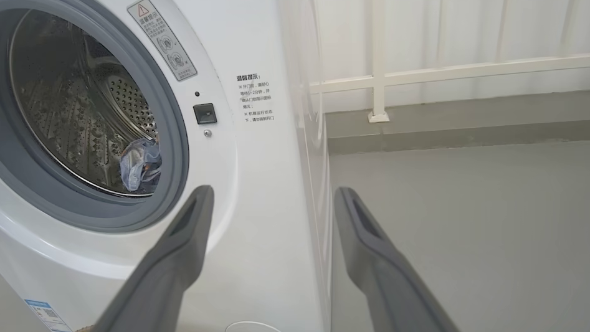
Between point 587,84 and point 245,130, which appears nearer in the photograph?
point 245,130

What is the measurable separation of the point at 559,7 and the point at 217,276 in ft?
3.886

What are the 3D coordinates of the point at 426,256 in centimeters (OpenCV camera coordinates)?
(27.2, 18.9, 68.3)

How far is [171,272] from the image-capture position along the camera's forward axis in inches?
2.69

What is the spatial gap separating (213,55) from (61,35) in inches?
18.39

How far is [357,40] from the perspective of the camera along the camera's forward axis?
98.7cm

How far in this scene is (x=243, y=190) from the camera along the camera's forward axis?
1.076 feet

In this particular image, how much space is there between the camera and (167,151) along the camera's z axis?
330 millimetres

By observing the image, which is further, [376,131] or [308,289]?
[376,131]

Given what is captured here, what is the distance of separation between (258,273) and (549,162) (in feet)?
3.115

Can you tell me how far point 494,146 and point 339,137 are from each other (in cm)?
49.9

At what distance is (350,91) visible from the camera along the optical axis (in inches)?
42.85

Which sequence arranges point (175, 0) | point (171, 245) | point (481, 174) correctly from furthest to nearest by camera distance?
1. point (481, 174)
2. point (175, 0)
3. point (171, 245)

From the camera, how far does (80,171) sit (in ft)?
1.583

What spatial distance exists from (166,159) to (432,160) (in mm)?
904

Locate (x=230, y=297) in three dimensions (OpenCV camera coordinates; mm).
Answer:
(-90, 181, 426)

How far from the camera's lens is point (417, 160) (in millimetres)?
1040

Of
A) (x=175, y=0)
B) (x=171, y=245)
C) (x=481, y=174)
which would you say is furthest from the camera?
(x=481, y=174)

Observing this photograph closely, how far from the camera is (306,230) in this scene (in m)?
0.345

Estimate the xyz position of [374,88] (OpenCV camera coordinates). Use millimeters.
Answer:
(260, -258, 1027)

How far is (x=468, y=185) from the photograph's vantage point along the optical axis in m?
0.881

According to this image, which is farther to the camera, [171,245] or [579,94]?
[579,94]

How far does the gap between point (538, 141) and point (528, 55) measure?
0.312 meters
